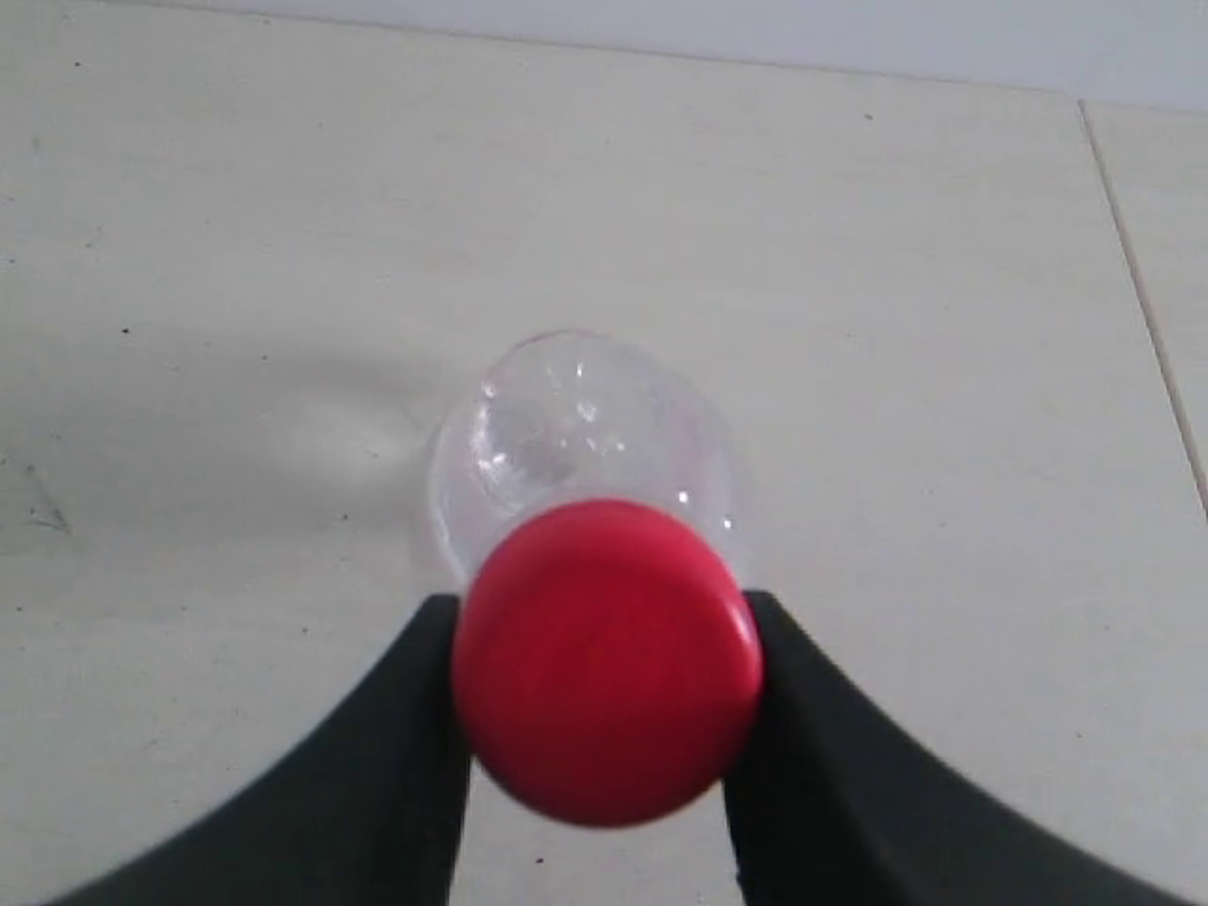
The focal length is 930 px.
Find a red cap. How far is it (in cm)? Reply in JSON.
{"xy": [610, 659], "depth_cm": 8.9}
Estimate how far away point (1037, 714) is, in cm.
31.3
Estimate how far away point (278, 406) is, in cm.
31.5
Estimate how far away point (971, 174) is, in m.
0.41
